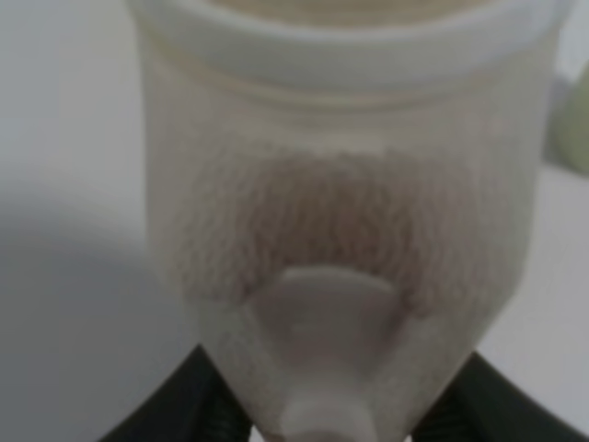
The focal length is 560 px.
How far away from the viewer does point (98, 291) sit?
21.7 cm

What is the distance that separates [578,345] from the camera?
219mm

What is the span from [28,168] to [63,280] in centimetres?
5.7

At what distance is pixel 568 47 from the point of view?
0.960ft

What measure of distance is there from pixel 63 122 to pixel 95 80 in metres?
0.028

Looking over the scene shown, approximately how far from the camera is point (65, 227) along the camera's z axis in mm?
229

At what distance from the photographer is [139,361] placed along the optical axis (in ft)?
0.673

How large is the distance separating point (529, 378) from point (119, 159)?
0.190m

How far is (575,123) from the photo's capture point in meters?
0.268

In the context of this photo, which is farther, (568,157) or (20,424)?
(568,157)

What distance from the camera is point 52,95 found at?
0.262 m

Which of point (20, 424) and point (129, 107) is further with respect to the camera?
point (129, 107)

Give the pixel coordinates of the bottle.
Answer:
(336, 212)

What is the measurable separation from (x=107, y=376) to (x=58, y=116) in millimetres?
123

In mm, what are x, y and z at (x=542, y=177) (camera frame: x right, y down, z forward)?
(115, -19, 261)

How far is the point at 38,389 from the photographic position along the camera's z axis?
197 mm

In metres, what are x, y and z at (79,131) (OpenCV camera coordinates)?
(-0.096, -0.039, 0.254)
